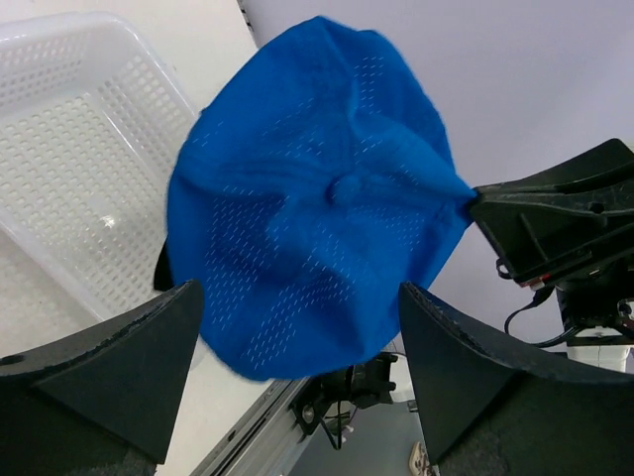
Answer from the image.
### Which is farther away in this picture, the blue cap located at (317, 188) or the white lattice basket located at (69, 148)? Tell me briefly.
The white lattice basket is farther.

### Which is the far one, point (26, 127) or point (81, 355)? Tell me briefly.
That would be point (26, 127).

### For the log: distance between point (236, 264) and the white lattice basket located at (69, 148), in centimetres? Tell me briefly.
Looks like 38.1 centimeters.

### Could you check which is nearer to the camera, point (236, 264) or point (173, 96)? Tell me briefly.
Point (236, 264) is in front.

